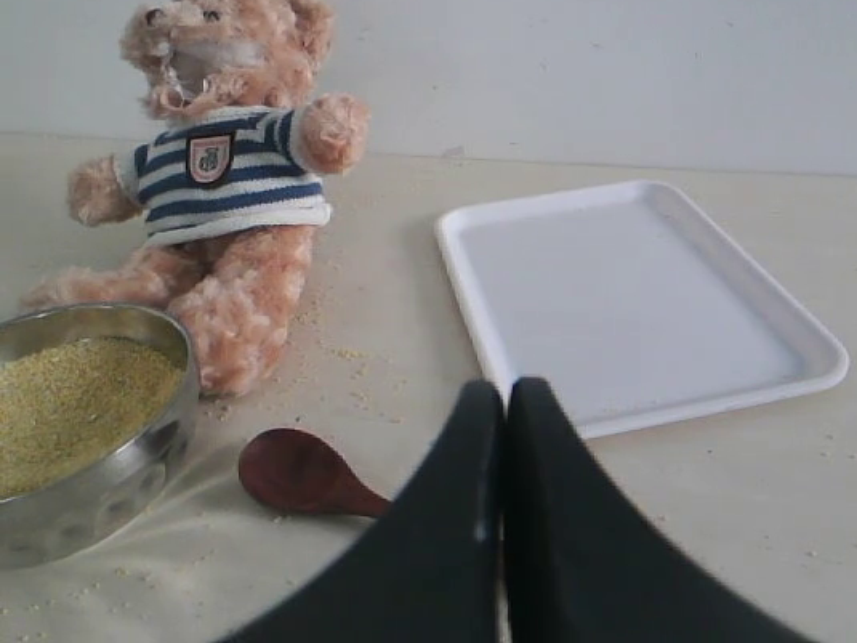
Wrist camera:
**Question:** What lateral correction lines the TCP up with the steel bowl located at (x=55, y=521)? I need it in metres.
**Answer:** Left: 0.18 metres

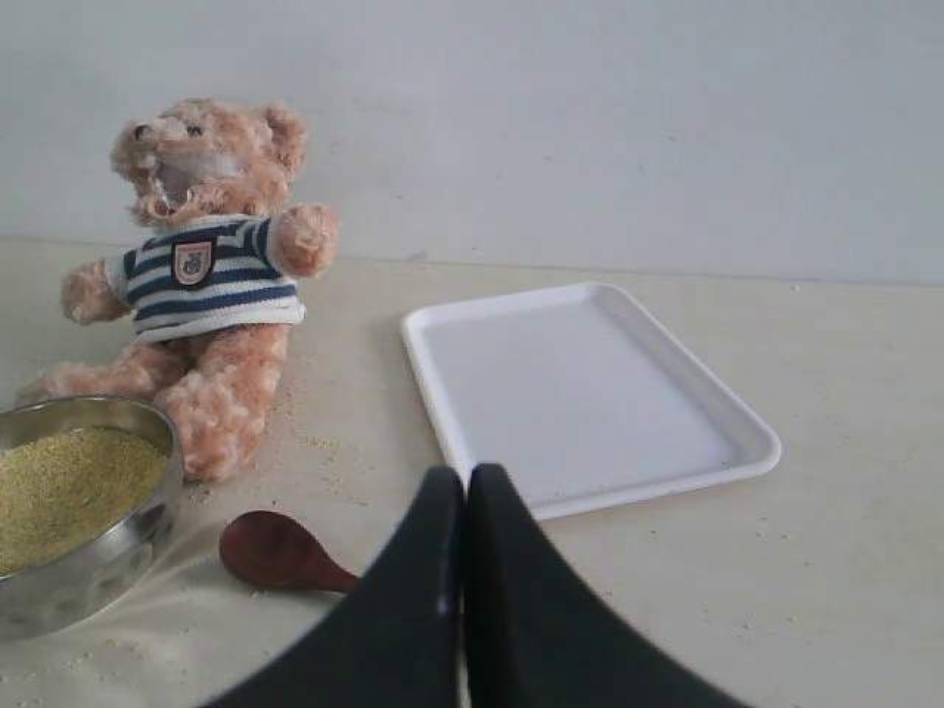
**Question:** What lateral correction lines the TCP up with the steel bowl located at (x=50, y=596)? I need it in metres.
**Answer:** Left: 0.18 metres

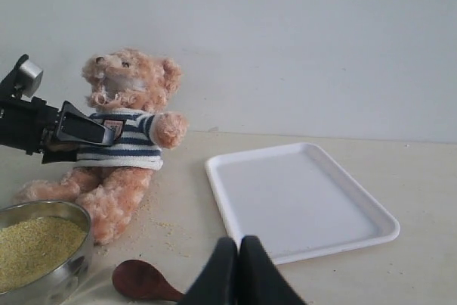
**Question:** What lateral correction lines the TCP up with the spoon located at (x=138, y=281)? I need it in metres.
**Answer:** Left: 0.10 metres

